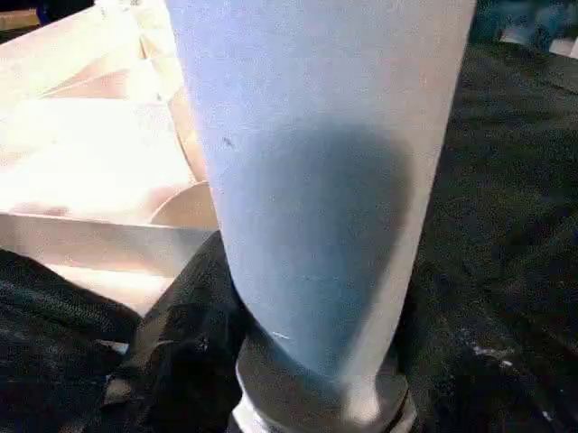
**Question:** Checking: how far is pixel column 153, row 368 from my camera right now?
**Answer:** It's about 6.2 centimetres away.

